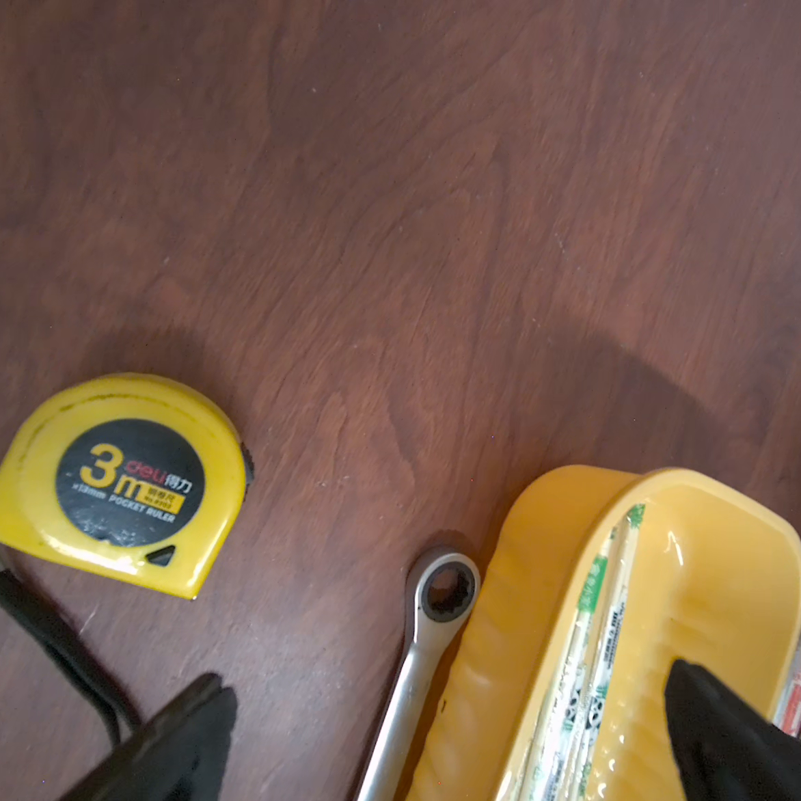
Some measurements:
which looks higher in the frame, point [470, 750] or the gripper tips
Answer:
The gripper tips are higher in the frame.
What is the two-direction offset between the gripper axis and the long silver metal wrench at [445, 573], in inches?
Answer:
Move 0.2 in left and 2.5 in down.
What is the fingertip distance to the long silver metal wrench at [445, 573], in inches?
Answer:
Looks like 4.4 in.
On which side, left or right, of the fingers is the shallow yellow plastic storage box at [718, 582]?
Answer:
Easy: right.
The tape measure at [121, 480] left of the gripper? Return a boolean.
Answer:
True
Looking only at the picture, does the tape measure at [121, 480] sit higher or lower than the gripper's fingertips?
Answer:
The tape measure at [121, 480] is higher in the picture.
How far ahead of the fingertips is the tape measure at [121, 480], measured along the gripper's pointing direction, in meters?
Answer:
Around 0.043 m to go.
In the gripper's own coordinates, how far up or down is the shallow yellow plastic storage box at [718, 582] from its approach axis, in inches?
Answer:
Move the gripper 3.8 in down.
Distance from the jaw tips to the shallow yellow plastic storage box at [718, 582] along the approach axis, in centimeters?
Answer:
11.8 cm along the approach axis.
